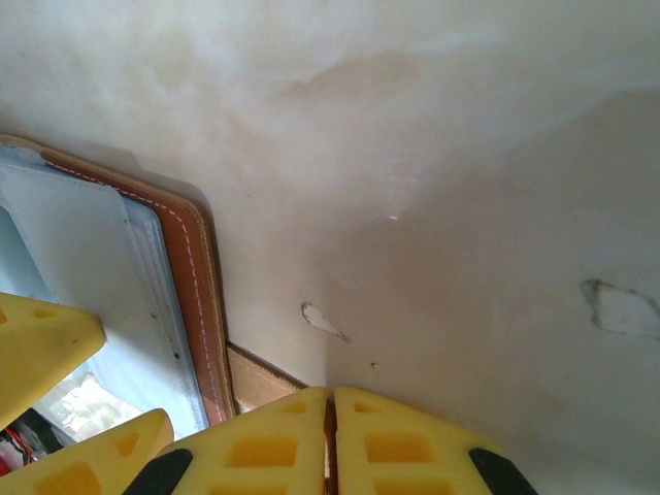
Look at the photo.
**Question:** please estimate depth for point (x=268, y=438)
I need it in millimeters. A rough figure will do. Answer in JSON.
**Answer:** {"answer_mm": 70}

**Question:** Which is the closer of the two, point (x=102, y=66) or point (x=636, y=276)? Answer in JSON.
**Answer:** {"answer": "point (x=636, y=276)"}

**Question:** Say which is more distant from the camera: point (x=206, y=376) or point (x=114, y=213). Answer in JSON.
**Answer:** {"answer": "point (x=206, y=376)"}

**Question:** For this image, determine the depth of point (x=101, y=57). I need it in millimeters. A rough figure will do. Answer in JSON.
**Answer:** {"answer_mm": 81}

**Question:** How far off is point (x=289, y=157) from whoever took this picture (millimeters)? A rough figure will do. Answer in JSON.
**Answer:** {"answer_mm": 68}

